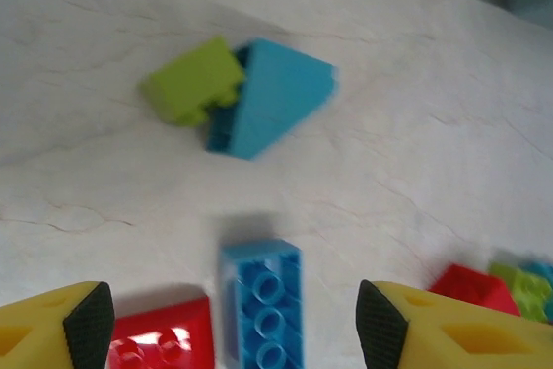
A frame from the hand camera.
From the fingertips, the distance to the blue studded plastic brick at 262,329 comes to 87 millimetres.
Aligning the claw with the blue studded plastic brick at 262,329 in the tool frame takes 13 millimetres to the right and 70 millimetres down.
